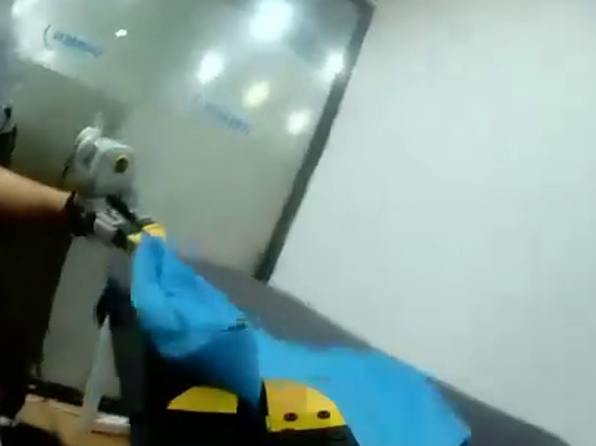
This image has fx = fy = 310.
**What's the straight distance from pixel (282,109) over to pixel (423,241)?
a: 80 centimetres b: 138 centimetres**
a

**Using depth, how far is pixel (90,258) from pixel (419,247)?
a: 112 centimetres b: 75 centimetres c: 169 centimetres d: 50 centimetres**
a

**At what distance from the camera does pixel (90,258) appear?
a: 96 centimetres b: 173 centimetres**
a

